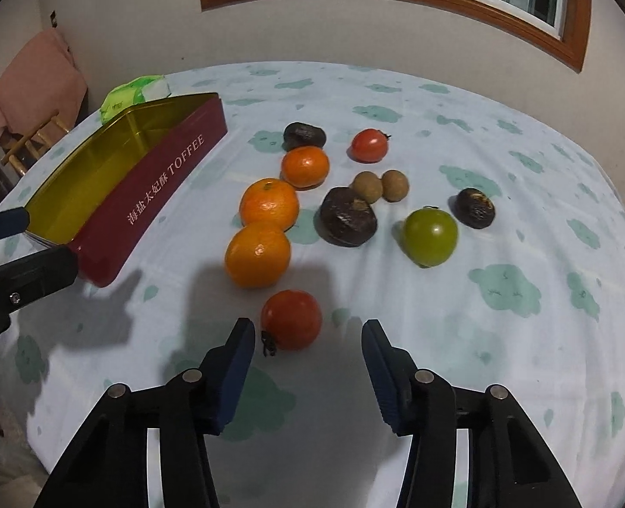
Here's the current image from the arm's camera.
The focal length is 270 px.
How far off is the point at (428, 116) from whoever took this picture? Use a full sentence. The depth of the point at (428, 116) is 31.3 cm.
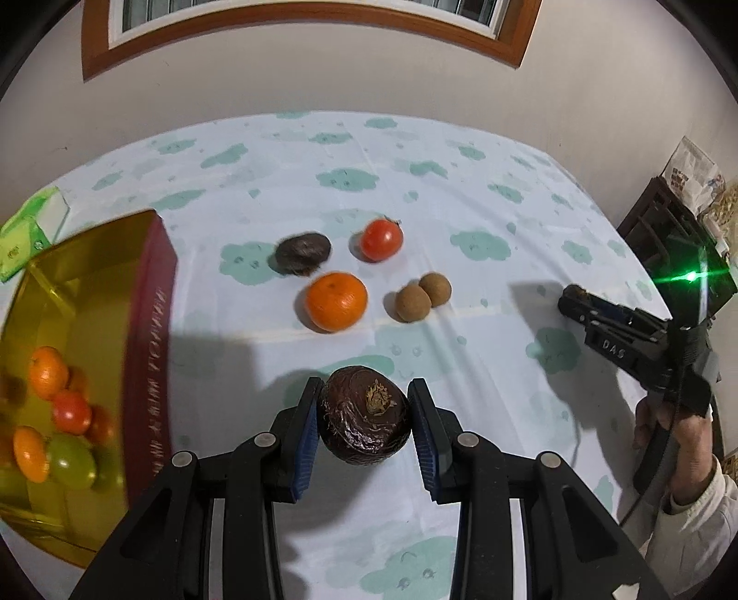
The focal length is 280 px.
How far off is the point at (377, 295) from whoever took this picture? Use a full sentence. The depth of the point at (377, 295) is 20.6 cm.
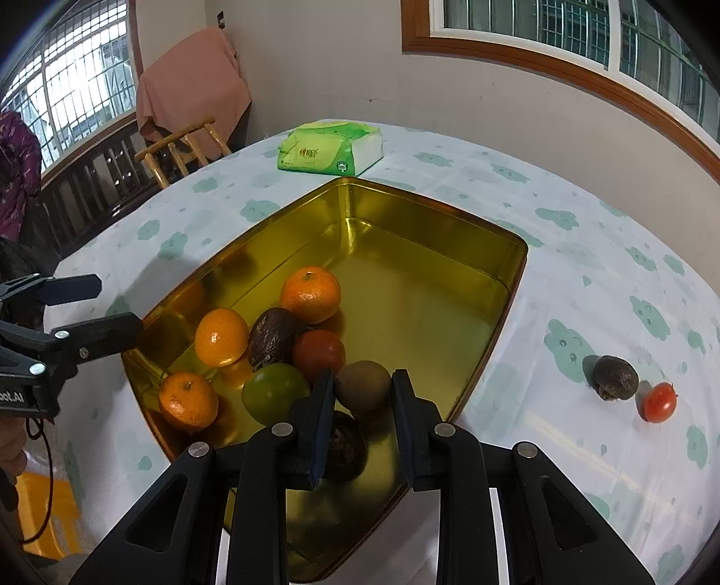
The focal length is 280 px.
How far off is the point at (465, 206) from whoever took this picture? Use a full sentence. The depth of the point at (465, 206) is 28.8 cm.
